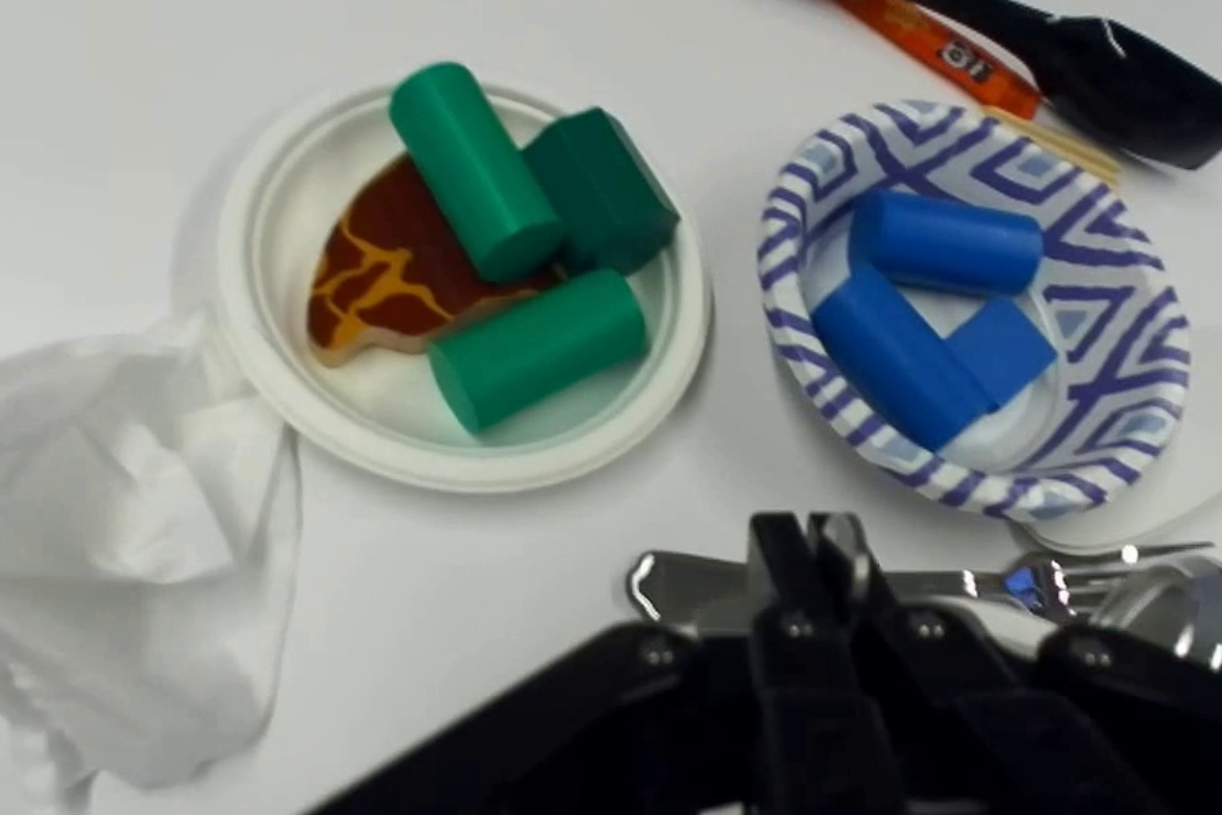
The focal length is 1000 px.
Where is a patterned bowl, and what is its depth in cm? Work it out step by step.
Position in the image: (1068, 444)
Edges: (769, 196), (1174, 432)
Apparent size = √((1174 - 769)² + (432 - 196)²) = 469 px
Real size ≈ 14.6 cm
Depth = focal length · real size / apparent size = 1000 · 14.6 / 469 = 31.1 cm
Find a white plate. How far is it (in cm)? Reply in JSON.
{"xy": [365, 407], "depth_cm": 29.3}
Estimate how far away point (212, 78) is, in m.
0.328
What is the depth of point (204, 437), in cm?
26.9
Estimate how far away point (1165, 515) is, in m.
0.340
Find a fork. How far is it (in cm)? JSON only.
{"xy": [1056, 584], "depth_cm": 32.3}
